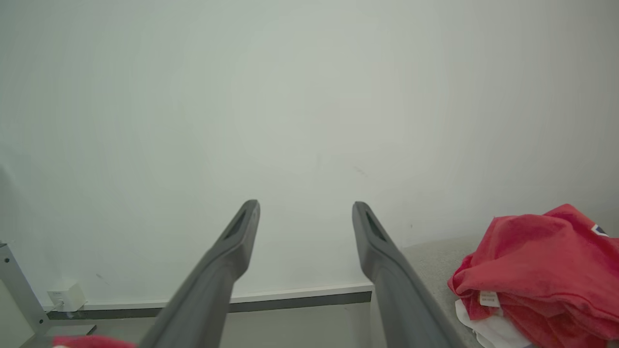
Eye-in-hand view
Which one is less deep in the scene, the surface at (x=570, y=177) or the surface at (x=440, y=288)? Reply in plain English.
Pretty sure it's the surface at (x=440, y=288).
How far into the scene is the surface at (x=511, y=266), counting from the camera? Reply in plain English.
Looks like 21.9cm.
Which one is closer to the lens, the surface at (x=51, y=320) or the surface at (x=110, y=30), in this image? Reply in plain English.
It looks like the surface at (x=110, y=30) is nearer.
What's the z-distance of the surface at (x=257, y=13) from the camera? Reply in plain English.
Its depth is about 52.3cm.
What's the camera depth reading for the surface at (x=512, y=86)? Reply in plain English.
I'd estimate 54.6cm.
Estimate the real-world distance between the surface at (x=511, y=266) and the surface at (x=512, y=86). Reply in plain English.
~54.8cm
